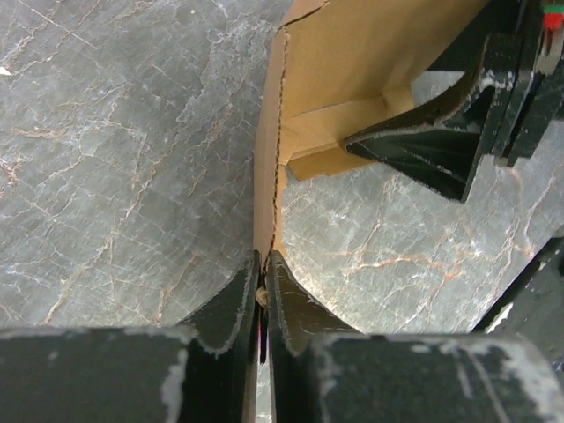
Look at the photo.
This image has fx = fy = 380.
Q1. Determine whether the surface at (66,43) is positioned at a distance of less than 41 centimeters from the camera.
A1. yes

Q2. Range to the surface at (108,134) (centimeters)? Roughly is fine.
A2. It's roughly 23 centimeters from the lens.

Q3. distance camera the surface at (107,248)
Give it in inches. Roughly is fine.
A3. 9 inches or so.

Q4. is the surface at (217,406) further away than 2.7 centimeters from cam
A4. yes

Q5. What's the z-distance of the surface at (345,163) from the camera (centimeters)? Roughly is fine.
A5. The camera is 26 centimeters from the surface at (345,163).

